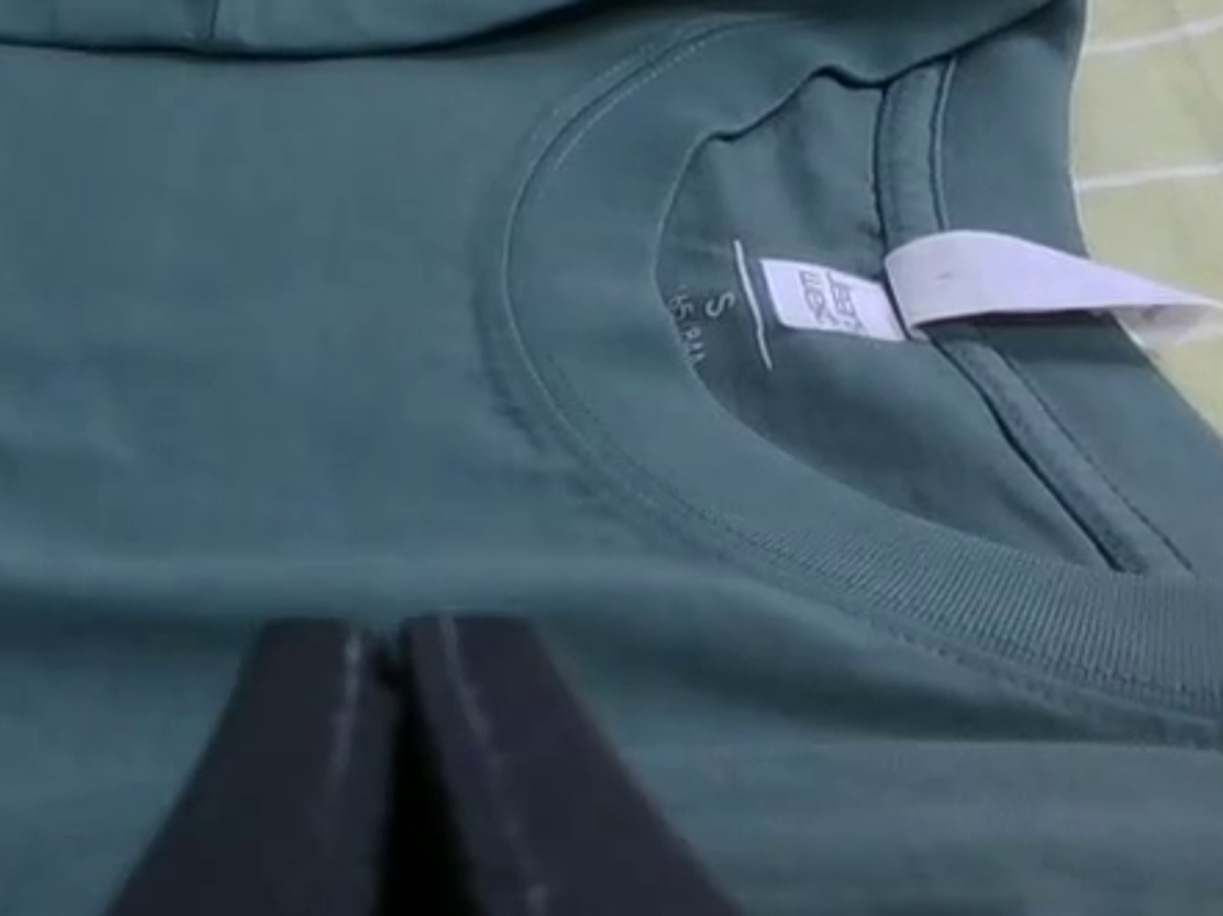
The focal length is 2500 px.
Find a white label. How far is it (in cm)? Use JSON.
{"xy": [958, 269], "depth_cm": 38.7}
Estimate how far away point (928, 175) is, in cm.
40.8
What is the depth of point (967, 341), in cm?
37.4
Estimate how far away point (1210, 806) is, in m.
0.297
